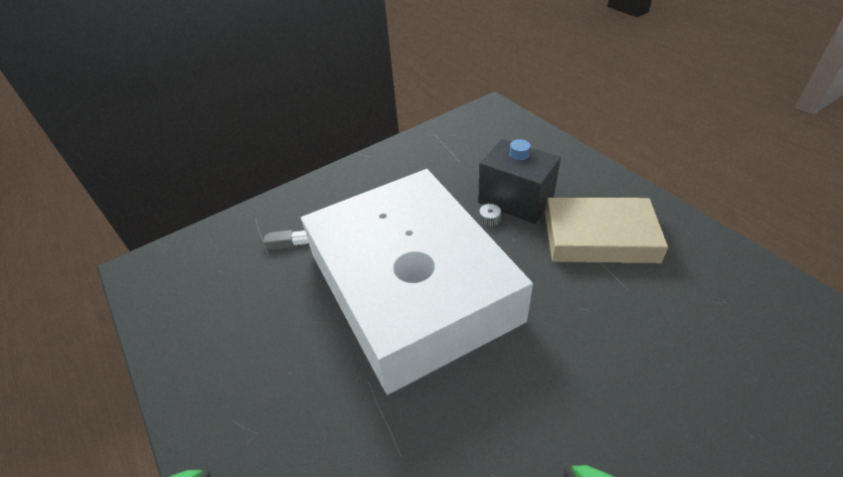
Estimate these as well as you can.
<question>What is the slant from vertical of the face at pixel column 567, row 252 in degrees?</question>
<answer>0</answer>
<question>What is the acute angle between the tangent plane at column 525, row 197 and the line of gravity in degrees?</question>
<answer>0</answer>
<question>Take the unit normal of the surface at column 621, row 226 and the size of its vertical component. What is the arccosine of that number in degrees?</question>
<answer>0</answer>
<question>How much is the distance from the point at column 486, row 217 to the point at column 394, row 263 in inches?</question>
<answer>5</answer>
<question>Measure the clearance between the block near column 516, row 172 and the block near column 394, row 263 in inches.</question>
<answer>2</answer>
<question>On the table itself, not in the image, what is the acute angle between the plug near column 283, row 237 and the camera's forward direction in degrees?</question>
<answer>88</answer>
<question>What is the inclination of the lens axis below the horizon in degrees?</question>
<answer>46</answer>
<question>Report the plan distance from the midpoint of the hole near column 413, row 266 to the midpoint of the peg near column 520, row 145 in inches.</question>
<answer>7</answer>
